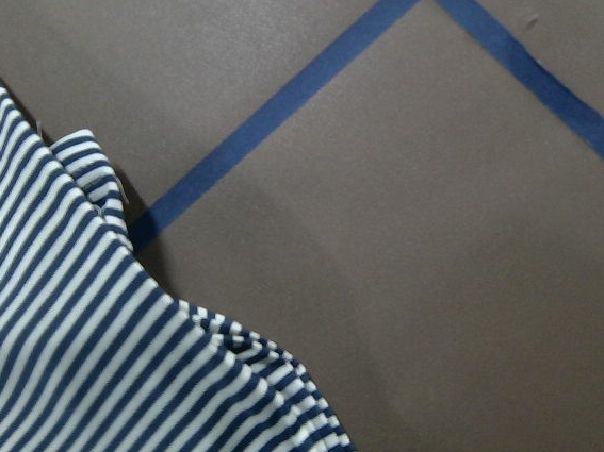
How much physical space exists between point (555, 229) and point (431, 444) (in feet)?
0.259

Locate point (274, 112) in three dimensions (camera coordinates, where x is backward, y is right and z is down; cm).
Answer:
(-17.8, -1.0, -4.1)

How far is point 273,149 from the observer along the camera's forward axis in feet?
0.580

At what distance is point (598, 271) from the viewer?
0.155m

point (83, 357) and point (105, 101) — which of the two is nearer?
point (83, 357)

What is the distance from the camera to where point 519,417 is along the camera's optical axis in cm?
15.3

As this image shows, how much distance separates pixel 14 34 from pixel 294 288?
6.16 inches

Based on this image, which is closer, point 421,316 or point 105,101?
point 421,316

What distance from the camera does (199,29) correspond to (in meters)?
0.188

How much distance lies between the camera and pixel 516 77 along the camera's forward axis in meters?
0.166

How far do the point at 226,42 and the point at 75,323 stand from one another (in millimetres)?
115

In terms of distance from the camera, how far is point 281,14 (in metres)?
0.183

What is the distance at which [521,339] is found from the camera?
0.156 m

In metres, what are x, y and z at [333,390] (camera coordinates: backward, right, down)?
(-0.163, 0.011, 0.054)

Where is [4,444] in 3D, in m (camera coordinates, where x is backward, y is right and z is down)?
(-0.171, -0.103, 0.076)

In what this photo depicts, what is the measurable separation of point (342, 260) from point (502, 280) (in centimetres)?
5.2

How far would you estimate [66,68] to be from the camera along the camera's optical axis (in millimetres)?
195

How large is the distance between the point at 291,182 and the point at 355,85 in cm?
4.1

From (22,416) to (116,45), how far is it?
0.462 ft

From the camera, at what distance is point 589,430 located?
150mm
